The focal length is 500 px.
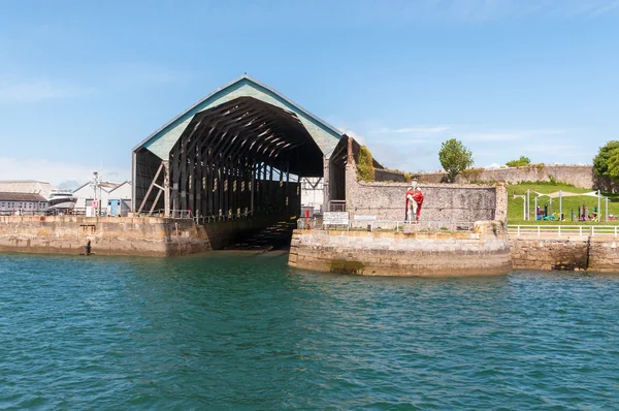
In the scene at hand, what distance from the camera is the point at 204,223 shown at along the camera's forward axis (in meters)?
54.5

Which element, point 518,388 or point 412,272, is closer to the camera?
point 518,388

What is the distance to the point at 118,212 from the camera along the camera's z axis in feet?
194

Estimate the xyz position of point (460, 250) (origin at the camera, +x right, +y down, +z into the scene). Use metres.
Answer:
(10.64, 3.16, 35.56)

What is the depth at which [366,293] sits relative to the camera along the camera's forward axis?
29.2 metres

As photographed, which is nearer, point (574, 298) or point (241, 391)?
point (241, 391)

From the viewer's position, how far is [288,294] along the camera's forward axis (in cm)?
2888

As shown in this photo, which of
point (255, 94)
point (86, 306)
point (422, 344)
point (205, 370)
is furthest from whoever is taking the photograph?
point (255, 94)

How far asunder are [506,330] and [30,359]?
60.1ft

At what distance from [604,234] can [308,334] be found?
2982cm

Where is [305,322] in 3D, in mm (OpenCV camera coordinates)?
(-161, 5217, 22500)

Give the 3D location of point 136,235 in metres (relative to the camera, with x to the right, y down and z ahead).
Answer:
(-15.92, 2.80, 46.53)

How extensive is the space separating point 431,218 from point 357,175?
7674mm

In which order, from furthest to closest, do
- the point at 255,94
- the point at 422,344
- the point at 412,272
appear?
the point at 255,94, the point at 412,272, the point at 422,344

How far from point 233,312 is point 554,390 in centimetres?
1448

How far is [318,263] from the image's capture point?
37.8m

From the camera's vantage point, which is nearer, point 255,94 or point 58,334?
point 58,334

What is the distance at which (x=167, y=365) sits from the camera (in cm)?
1677

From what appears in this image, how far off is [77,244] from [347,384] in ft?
133

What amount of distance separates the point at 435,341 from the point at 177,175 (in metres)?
37.1

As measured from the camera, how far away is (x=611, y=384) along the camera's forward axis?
1554 centimetres

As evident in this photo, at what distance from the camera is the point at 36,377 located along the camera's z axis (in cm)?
1546

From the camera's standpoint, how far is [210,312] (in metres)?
24.5
